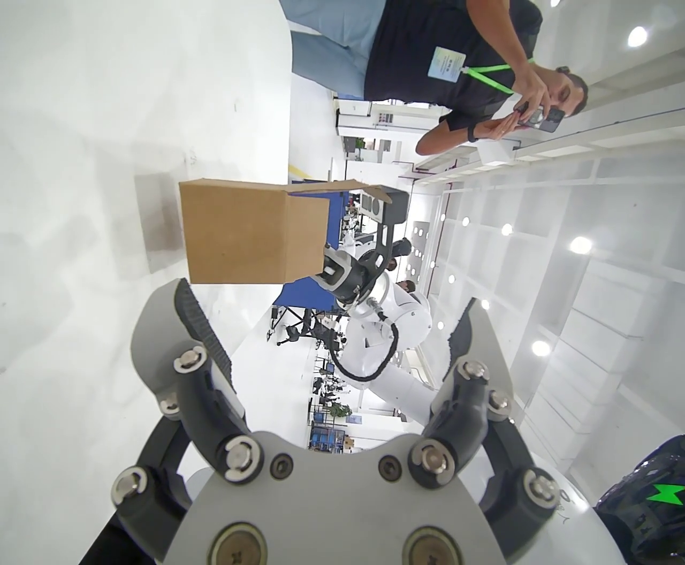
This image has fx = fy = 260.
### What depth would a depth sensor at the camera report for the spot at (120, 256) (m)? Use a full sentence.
Along the camera's viewing axis, the spot at (120, 256) is 0.187 m out.

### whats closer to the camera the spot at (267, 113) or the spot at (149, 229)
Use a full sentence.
From the camera's viewpoint, the closer of the spot at (267, 113) and the spot at (149, 229) is the spot at (149, 229).

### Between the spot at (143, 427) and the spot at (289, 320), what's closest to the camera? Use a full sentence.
Between the spot at (289, 320) and the spot at (143, 427), the nearer to the camera turns out to be the spot at (143, 427).

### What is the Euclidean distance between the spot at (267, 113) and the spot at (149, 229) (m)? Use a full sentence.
The straight-line distance between the spot at (267, 113) and the spot at (149, 229) is 0.359 m.

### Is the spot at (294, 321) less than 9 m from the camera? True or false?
true

